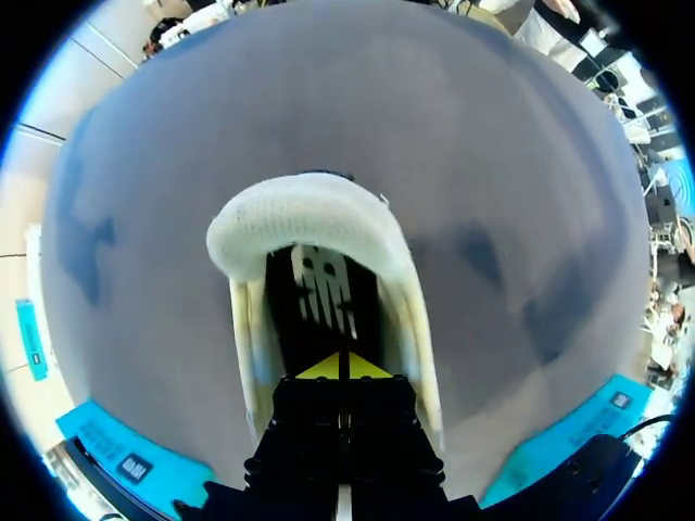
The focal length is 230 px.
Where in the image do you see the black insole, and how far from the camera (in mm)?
(325, 331), 122 mm

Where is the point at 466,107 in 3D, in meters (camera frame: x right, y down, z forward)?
(0.113, -0.148, 0.155)

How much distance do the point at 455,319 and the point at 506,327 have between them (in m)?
0.06

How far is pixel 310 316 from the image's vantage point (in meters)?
0.12

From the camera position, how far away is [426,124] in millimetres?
156

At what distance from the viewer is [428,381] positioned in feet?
0.25

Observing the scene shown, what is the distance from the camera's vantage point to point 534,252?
0.16 metres

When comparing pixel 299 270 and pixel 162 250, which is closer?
pixel 299 270

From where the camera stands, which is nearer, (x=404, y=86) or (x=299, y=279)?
(x=299, y=279)

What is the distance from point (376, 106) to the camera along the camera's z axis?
0.16 meters

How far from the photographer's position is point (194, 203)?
159 millimetres

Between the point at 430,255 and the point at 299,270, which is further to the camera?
the point at 430,255

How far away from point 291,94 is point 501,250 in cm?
22.3

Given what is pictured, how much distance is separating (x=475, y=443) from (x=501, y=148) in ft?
1.01

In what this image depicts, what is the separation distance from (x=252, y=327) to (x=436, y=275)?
0.13 m

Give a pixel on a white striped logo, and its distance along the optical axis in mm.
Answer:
[325,286], 119 mm

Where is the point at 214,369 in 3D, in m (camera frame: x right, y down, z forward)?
(-0.116, 0.092, 0.164)

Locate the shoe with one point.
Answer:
(314,217)

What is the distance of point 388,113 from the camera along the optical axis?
156 mm

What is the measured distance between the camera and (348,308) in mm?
120
